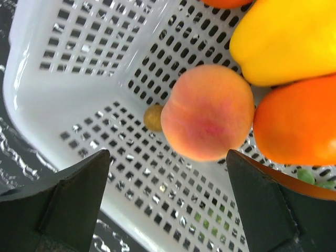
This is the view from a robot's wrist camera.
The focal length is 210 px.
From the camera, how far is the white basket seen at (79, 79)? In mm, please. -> approx. 189 mm
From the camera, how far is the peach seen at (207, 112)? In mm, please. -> approx. 150 mm
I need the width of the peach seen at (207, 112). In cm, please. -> approx. 6.7 cm
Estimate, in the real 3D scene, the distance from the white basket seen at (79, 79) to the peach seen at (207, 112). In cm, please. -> approx. 12.2 cm
